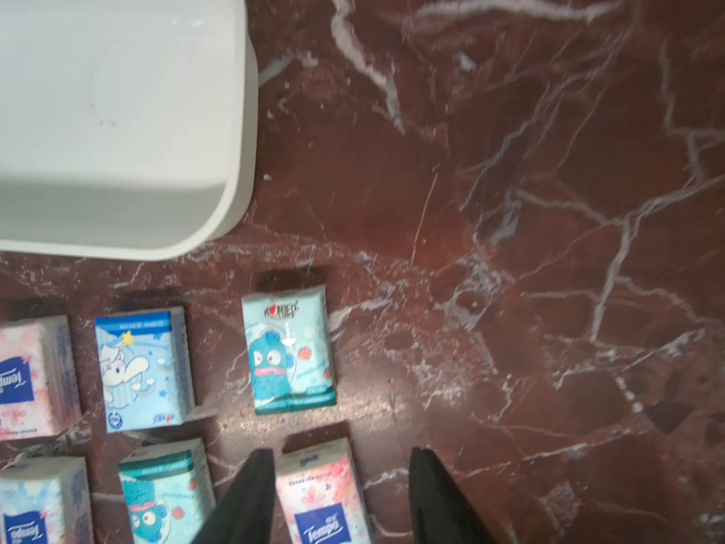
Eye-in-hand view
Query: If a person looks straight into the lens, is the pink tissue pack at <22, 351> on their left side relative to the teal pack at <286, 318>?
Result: No
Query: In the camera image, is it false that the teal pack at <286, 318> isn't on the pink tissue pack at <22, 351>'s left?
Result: No
